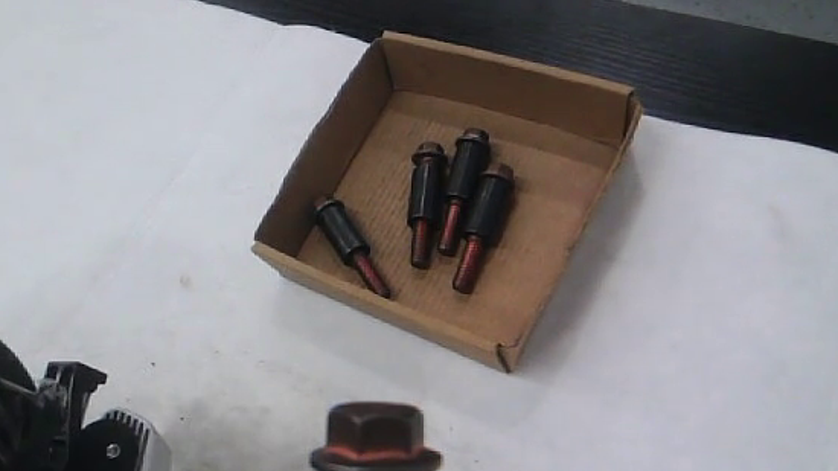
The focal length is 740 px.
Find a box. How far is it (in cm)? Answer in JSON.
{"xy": [383, 313], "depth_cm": 38.7}
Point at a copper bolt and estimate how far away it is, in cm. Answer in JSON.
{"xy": [375, 448], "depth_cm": 10.9}
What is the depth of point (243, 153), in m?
0.488
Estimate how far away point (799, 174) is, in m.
0.379
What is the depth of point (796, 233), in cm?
36.9
